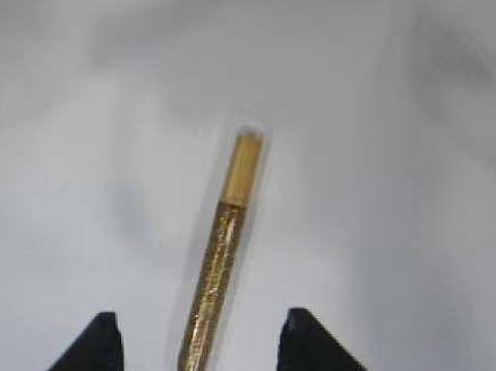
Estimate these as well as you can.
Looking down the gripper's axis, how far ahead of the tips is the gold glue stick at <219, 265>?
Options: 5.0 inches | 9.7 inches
5.0 inches

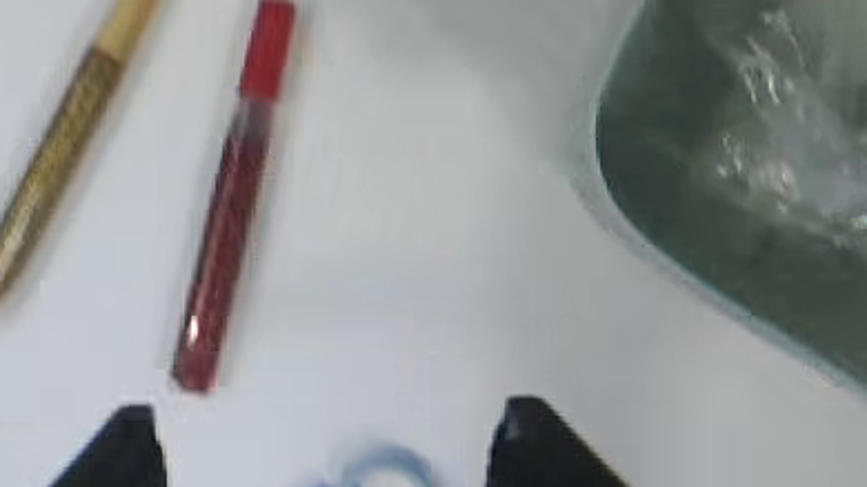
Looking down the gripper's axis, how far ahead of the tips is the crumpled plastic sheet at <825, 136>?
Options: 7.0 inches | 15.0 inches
7.0 inches

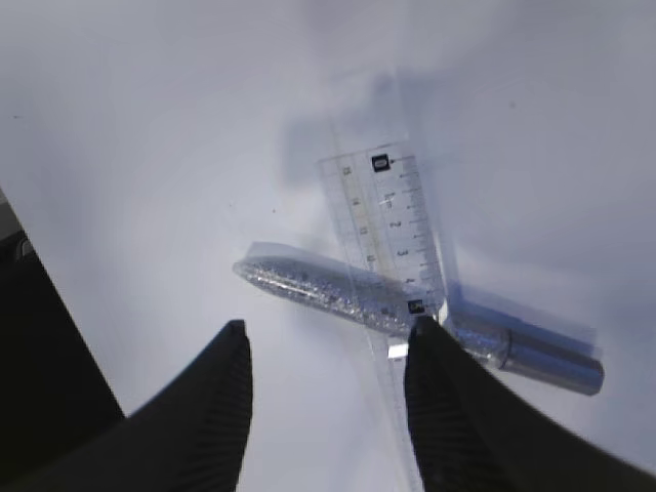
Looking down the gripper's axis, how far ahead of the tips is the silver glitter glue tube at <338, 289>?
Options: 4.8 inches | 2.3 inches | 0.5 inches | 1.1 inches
2.3 inches

